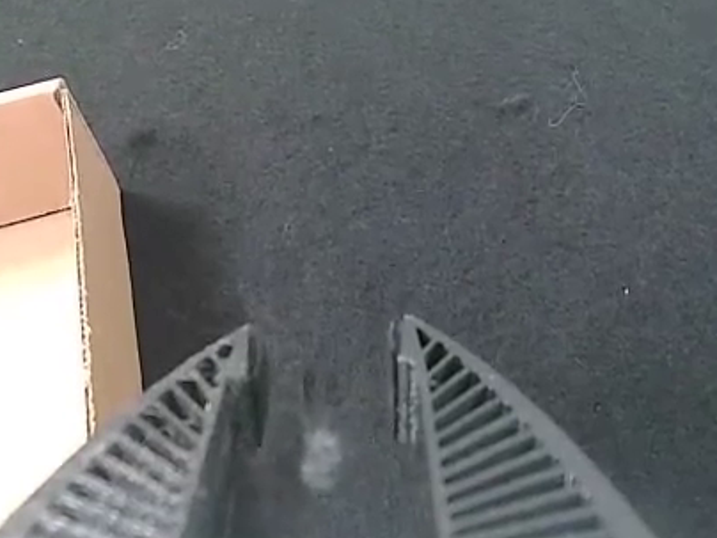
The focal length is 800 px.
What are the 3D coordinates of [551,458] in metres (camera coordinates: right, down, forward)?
(0.023, 0.023, 0.098)

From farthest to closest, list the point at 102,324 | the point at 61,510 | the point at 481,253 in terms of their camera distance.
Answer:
1. the point at 481,253
2. the point at 102,324
3. the point at 61,510

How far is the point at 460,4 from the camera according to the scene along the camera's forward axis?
29.6cm

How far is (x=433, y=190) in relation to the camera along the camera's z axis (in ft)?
0.82

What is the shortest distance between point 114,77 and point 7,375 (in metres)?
0.12

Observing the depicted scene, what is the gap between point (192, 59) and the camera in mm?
300

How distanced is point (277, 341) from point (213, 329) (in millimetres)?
20

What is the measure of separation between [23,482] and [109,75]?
0.515 feet

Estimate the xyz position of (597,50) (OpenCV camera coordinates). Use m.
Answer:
(0.081, -0.074, 0.273)

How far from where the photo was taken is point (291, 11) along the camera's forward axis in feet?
1.00

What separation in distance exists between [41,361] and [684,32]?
231 millimetres

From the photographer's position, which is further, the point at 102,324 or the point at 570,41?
the point at 570,41

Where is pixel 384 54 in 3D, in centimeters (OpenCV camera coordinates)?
(0.9, -7.7, 28.7)

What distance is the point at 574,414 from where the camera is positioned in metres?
0.21

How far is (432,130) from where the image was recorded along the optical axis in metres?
0.27

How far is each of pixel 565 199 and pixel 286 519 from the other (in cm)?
12.2

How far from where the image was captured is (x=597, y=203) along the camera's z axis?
0.789ft

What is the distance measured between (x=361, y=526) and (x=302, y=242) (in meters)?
0.09

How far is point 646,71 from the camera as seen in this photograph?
0.27m

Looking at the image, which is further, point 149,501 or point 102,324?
point 102,324

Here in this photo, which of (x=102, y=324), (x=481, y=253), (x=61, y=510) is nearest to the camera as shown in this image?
(x=61, y=510)

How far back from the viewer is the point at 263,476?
0.688ft
